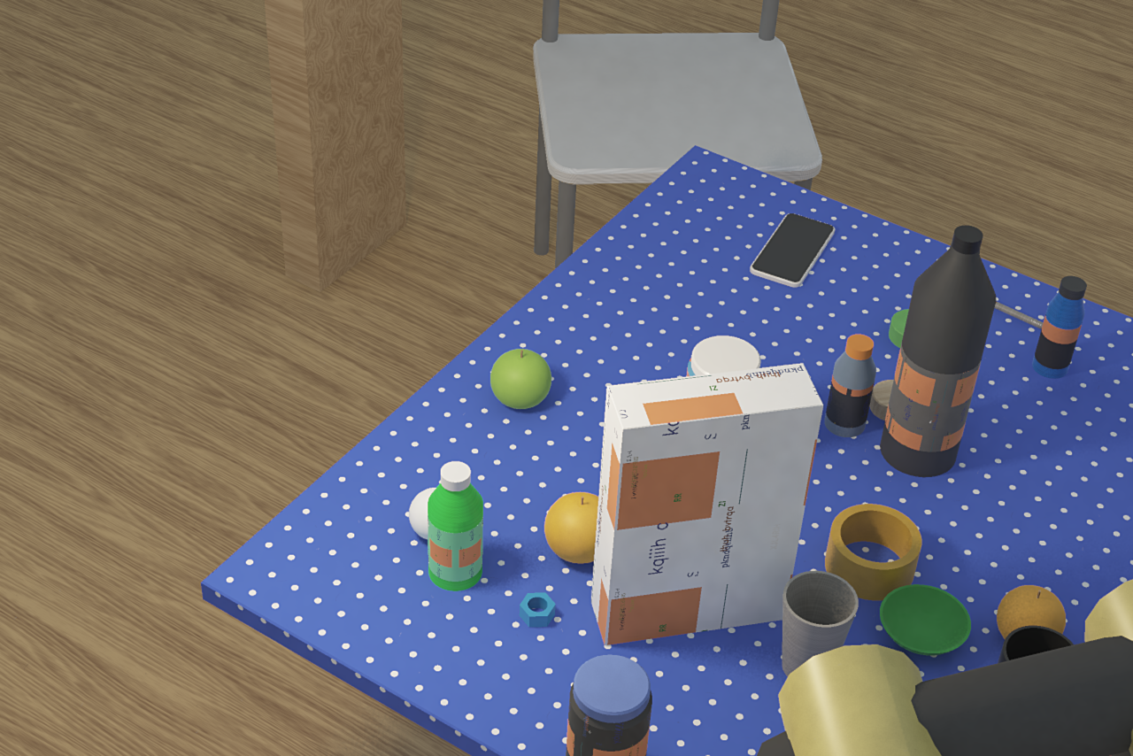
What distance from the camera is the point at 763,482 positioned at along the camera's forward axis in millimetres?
1739

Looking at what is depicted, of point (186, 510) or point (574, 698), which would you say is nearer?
point (574, 698)

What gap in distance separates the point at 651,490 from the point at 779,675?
0.26 m

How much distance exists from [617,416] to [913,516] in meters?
0.49

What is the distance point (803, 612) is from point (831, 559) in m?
0.11

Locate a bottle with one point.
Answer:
(939,359)

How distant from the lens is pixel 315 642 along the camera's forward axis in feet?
6.03

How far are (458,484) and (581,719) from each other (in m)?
0.30

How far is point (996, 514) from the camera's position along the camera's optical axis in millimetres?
2015

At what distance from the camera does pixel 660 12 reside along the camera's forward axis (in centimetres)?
412.4

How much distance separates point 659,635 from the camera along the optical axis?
1.86m

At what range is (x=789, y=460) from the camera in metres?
1.73

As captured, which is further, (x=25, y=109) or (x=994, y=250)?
(x=25, y=109)

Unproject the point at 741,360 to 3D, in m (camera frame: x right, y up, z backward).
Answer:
(0.191, 0.019, -1.977)

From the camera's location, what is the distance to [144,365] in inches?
123.62

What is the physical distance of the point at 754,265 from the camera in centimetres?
232.7

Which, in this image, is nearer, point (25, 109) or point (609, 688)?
point (609, 688)

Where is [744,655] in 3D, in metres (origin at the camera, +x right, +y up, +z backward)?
(0.182, -0.283, -1.847)
